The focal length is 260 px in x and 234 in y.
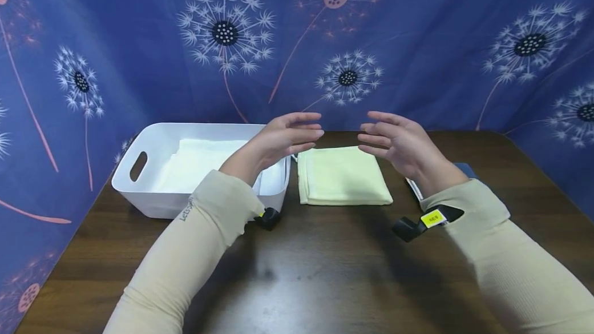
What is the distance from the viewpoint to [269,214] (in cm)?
34.5

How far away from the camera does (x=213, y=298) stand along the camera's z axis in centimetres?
42.0

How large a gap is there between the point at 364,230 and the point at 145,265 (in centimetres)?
39.4

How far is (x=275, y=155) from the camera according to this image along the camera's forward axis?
14.21 inches

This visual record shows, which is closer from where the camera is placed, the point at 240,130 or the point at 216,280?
the point at 216,280

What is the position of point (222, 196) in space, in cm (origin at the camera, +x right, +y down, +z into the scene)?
(-8.6, 3.7, 29.9)

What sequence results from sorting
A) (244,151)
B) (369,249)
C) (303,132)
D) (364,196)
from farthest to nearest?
(364,196)
(369,249)
(303,132)
(244,151)

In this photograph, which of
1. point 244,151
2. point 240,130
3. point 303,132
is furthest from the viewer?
point 240,130

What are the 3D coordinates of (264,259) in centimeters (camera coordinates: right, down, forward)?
(-5.6, 17.8, 46.1)

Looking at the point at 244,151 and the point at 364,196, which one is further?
the point at 364,196

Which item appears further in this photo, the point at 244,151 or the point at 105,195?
the point at 105,195

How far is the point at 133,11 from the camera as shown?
17.93 inches

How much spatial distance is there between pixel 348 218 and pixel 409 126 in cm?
24.7

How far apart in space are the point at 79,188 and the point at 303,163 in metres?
0.451

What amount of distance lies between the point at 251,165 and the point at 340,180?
29.4 cm

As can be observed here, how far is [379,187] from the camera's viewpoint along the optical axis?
0.582 meters

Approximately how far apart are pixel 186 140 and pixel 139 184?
145mm

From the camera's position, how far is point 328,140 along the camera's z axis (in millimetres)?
706

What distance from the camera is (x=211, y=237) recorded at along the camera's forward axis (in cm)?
28.9

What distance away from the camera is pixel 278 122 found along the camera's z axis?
0.381m

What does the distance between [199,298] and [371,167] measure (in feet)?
1.492

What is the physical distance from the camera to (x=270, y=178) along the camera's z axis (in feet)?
1.964

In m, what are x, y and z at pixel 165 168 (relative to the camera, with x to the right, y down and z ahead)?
(-0.287, 0.004, 0.553)
